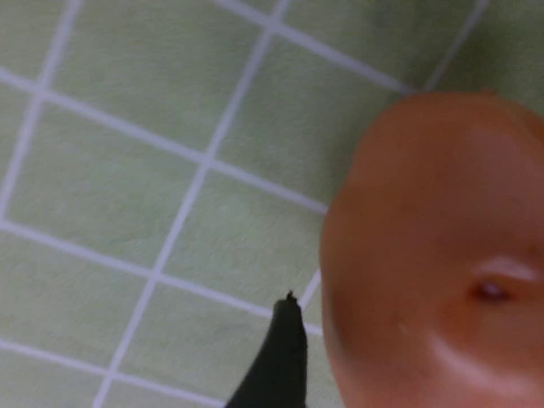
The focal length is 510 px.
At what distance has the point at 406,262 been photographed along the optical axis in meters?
0.095

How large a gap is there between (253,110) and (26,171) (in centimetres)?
6.6

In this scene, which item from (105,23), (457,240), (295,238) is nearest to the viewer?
(457,240)

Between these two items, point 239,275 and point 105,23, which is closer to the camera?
point 105,23

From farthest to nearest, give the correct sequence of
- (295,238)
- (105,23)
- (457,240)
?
1. (295,238)
2. (105,23)
3. (457,240)

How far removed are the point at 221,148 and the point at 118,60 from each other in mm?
36

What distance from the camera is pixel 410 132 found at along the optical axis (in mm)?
103

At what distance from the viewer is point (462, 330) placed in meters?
0.091

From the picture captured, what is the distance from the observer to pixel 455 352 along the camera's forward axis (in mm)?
90

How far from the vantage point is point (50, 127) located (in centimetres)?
14.0

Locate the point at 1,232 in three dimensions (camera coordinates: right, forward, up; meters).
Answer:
(-0.080, 0.149, -0.008)

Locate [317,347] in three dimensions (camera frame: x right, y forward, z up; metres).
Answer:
(0.015, 0.172, -0.048)

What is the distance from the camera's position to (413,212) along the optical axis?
3.79 inches

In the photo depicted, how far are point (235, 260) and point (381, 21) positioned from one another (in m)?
0.080

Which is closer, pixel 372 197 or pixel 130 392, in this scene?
pixel 372 197

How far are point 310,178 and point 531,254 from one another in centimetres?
7.2

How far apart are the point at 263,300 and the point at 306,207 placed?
3.4 centimetres

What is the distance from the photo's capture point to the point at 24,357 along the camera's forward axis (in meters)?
0.164

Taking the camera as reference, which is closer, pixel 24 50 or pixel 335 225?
pixel 335 225

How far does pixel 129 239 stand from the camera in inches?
6.04

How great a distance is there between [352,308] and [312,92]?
6.8 centimetres

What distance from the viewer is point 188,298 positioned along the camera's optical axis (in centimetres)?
16.2

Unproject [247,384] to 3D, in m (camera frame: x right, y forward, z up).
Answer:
(-0.004, 0.084, -0.030)
